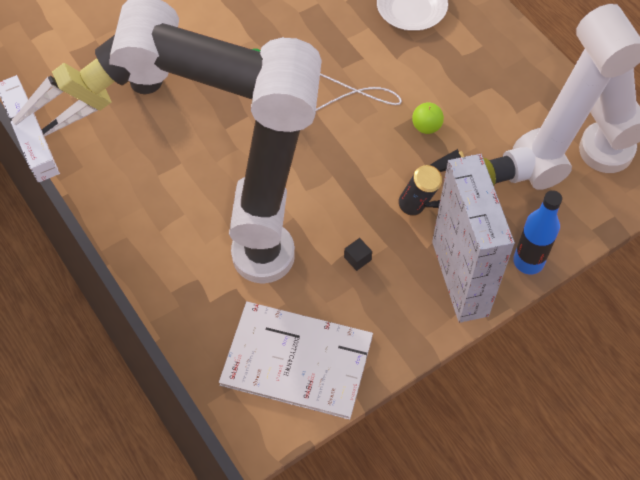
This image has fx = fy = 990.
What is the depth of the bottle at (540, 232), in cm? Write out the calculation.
Actual span ≈ 5.8 cm
Endpoints: (525, 226), (555, 238)
Span in the image = √((555 − 525)² + (238 − 226)²) = 32 px
Depth = focal length × actual span ÷ span in the image = 990 × 5.8 ÷ 32 = 179.4 cm
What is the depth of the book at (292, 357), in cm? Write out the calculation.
Actual span ≈ 23.9 cm
Endpoints: (233, 342), (361, 376)
Span in the image = √((361 − 233)² + (376 − 342)²) = 132 px
Depth = focal length × actual span ÷ span in the image = 990 × 23.9 ÷ 132 = 179.2 cm
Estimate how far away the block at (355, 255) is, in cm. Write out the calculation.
Actual span ≈ 4.7 cm
Endpoints: (348, 262), (367, 246)
Span in the image = √((367 − 348)² + (262 − 246)²) = 25 px
Depth = focal length × actual span ÷ span in the image = 990 × 4.7 ÷ 25 = 186.1 cm
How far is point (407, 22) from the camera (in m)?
2.162
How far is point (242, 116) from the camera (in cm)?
204.8
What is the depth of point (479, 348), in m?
2.698
